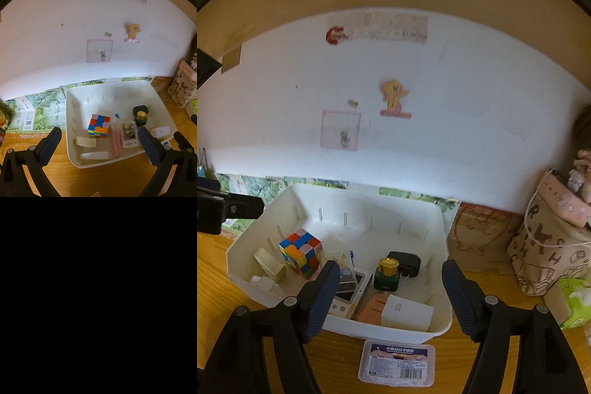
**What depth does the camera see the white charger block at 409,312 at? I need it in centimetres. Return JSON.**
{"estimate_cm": 17.6}

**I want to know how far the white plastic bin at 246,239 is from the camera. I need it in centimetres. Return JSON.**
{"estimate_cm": 22.5}

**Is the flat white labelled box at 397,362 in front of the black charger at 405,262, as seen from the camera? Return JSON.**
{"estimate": true}

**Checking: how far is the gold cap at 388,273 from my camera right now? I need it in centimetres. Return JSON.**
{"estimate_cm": 25.8}

